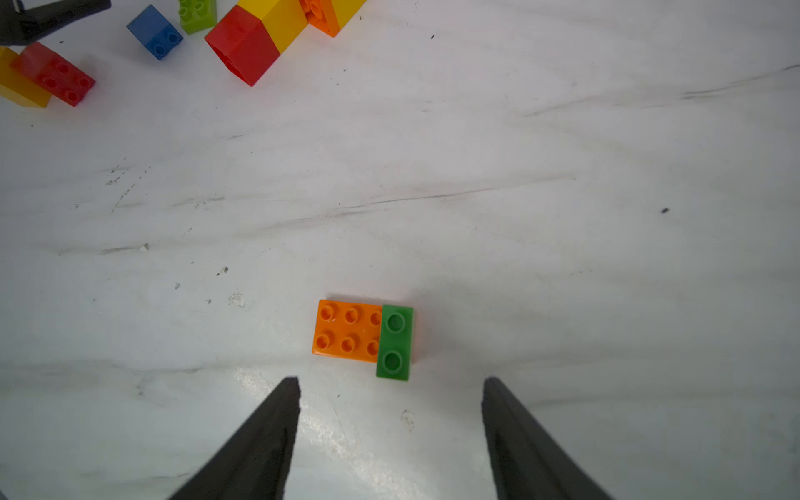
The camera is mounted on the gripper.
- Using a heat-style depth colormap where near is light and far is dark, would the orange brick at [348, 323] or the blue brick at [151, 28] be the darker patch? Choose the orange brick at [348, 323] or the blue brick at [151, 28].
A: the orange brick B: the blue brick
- B: the blue brick
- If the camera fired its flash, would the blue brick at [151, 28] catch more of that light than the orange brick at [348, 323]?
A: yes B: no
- B: no
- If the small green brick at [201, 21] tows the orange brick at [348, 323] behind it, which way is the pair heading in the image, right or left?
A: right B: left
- B: left
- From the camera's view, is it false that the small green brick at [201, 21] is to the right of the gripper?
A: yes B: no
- A: yes
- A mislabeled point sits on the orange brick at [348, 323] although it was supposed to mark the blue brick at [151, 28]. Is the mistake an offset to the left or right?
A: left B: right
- B: right
